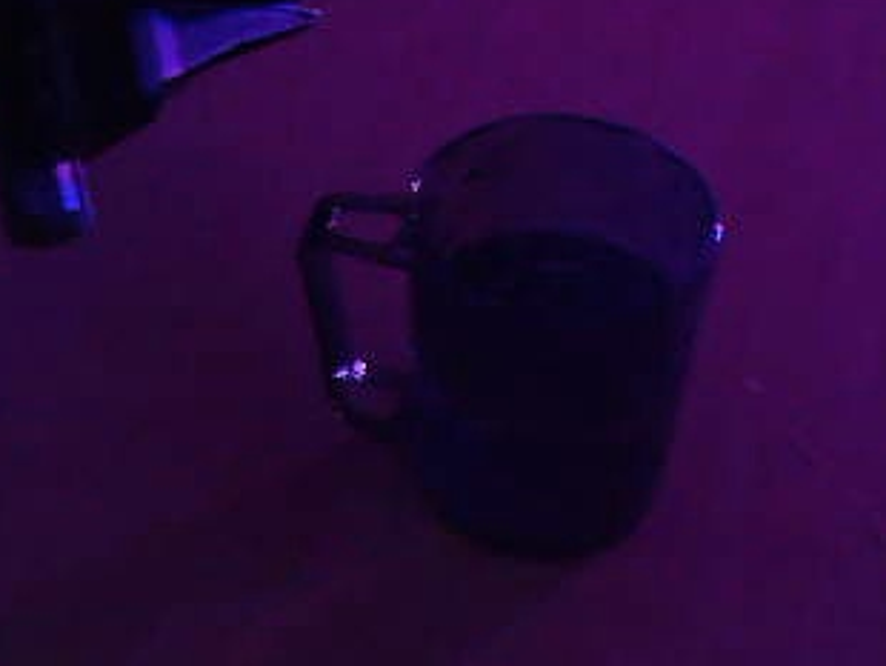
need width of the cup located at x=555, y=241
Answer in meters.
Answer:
Maybe 0.105 meters.
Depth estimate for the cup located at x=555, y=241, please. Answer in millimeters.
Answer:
I'd estimate 359 millimeters.
